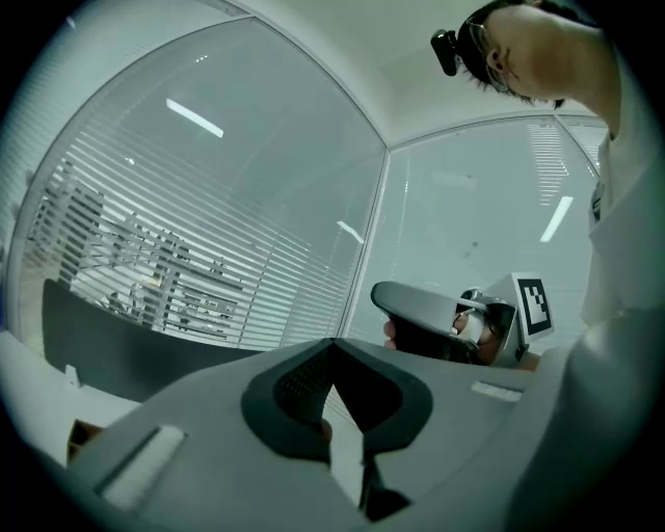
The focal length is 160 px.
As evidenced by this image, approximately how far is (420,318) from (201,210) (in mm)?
492

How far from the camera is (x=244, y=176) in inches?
15.33

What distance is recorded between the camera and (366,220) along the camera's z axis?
2.676ft

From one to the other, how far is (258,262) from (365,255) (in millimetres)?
521

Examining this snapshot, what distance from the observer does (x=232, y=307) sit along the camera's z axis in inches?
15.34

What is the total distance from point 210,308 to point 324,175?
2.048ft

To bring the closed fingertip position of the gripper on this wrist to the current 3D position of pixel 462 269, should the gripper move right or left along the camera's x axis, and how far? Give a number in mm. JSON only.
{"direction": "right", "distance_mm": 465}

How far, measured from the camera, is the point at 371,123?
0.815 metres

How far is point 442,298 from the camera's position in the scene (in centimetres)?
11.9

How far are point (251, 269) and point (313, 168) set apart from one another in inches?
17.43

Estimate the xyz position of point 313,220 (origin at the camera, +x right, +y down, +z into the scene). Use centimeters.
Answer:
(-7.4, -16.0, 58.1)

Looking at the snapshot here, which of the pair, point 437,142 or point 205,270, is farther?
point 437,142

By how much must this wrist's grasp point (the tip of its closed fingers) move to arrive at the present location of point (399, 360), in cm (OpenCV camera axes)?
(2.6, -0.4, -4.2)

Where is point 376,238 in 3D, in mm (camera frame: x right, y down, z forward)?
(232, -128, 803)

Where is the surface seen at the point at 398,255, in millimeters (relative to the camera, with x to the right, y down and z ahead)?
(300, -35, 682)

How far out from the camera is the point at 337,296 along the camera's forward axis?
2.265 ft

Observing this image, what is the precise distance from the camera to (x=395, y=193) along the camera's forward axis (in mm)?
822

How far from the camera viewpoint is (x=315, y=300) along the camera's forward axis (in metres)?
0.607

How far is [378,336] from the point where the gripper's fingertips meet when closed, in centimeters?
58.9

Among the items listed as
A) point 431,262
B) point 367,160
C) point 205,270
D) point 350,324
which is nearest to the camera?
point 205,270

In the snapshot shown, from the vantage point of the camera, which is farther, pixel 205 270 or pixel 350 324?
pixel 350 324

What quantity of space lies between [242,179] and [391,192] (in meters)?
0.777

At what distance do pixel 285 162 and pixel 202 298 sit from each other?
0.495 metres

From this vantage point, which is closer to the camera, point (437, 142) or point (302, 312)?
point (302, 312)

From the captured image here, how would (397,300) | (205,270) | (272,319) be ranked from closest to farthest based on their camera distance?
(397,300) → (205,270) → (272,319)

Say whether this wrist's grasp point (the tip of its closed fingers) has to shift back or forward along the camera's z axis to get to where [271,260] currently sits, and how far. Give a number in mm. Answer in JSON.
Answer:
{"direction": "forward", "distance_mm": 364}

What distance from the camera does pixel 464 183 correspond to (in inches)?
21.46
